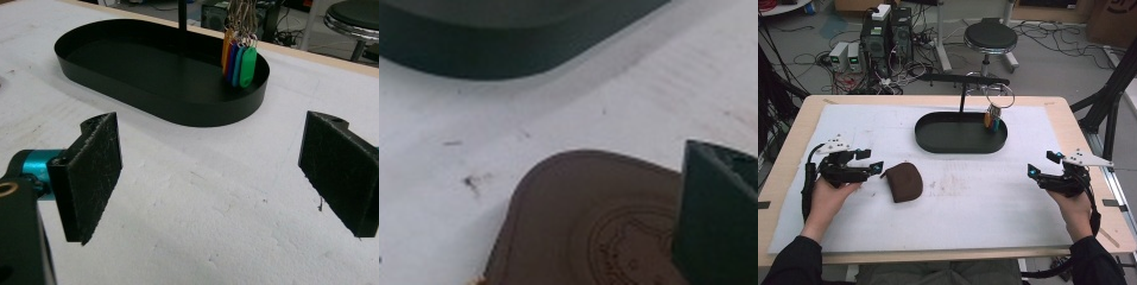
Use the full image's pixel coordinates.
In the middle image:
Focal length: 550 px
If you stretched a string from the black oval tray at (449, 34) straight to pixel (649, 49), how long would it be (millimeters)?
The distance is about 128 millimeters.
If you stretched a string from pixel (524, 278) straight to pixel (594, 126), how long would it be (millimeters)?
The distance is about 117 millimeters.
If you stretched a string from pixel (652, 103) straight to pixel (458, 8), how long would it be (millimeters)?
The distance is about 120 millimeters.
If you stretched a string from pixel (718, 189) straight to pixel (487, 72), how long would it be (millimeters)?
The distance is about 184 millimeters.
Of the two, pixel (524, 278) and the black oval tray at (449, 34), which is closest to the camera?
Should be pixel (524, 278).
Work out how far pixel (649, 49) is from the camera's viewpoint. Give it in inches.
I'd say 13.0 inches.
